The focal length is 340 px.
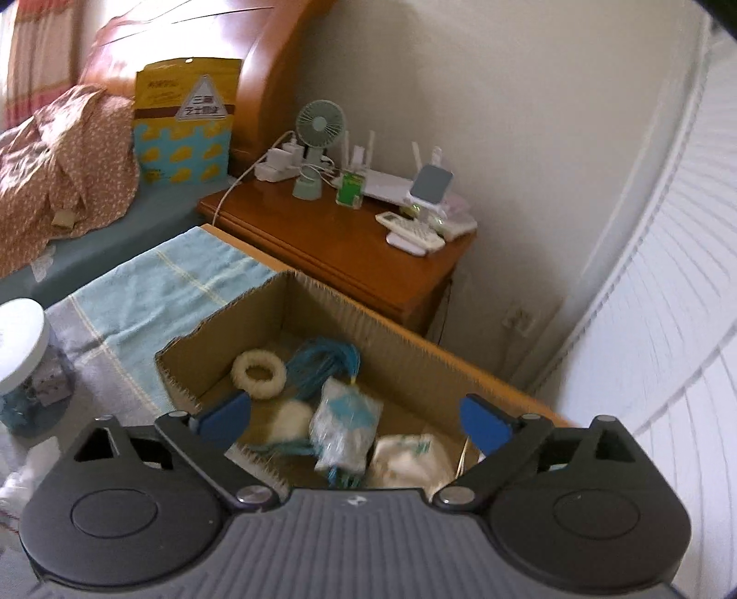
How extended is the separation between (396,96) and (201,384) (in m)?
0.771

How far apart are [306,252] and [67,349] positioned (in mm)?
376

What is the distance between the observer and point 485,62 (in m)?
0.555

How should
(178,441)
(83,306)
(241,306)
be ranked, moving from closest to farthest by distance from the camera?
(178,441)
(241,306)
(83,306)

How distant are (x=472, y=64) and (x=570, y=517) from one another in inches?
32.20

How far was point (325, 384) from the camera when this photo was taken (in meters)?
0.242

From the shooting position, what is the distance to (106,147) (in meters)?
0.555

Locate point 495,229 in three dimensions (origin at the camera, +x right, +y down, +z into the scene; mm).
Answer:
(327, -206, 746)

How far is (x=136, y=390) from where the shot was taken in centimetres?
24.0

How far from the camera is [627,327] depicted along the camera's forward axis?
43.9 centimetres

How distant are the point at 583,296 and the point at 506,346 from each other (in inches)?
10.43

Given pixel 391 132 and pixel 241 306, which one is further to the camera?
pixel 391 132

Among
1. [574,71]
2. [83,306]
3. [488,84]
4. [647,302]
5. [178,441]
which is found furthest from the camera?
[488,84]

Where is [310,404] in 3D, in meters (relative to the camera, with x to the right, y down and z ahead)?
(-0.033, 0.063, 0.241)

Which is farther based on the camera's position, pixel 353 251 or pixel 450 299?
pixel 450 299

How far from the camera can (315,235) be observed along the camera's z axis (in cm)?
58.2

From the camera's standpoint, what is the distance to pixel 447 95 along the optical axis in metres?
0.640

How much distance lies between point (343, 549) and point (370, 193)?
72.5 centimetres

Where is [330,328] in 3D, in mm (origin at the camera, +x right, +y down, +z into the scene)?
(-21, 9, 276)

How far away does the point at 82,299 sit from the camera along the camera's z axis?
0.296 metres

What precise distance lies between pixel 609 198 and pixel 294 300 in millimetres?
699

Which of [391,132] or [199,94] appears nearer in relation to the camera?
[199,94]

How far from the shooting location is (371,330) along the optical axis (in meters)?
0.256
